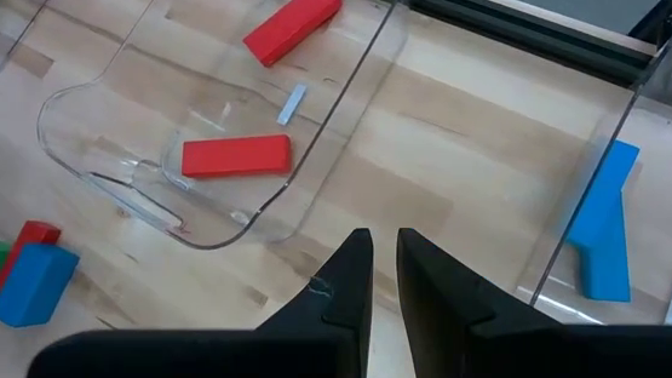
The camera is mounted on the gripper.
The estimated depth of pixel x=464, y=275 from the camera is 76 mm.
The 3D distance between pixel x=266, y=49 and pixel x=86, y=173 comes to 203 mm.
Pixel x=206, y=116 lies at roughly 357 mm from the camera.
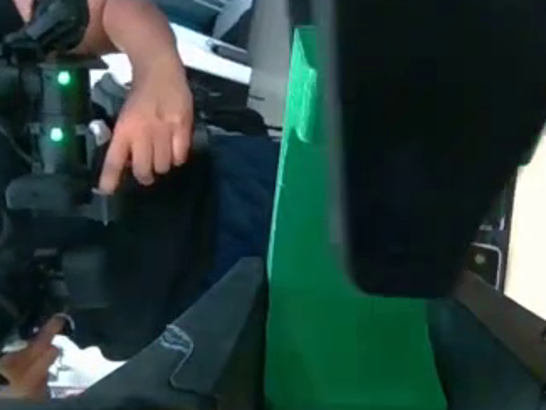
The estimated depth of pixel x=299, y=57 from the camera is 86 mm.
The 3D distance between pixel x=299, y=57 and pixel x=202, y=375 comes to 50 mm.
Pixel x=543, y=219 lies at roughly 435 mm from the camera.
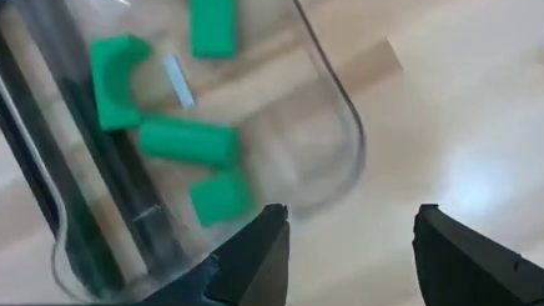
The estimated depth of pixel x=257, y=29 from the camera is 290 mm.
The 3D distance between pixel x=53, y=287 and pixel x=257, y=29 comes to 259 mm.
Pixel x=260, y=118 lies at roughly 293 mm from the camera.
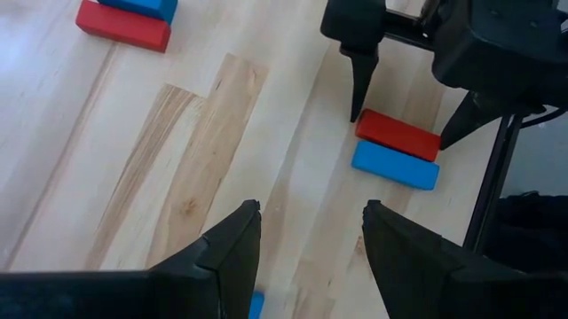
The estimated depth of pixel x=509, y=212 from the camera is 928 mm.
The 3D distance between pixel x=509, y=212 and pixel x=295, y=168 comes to 991 mm.
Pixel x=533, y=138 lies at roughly 1091 mm from the camera.
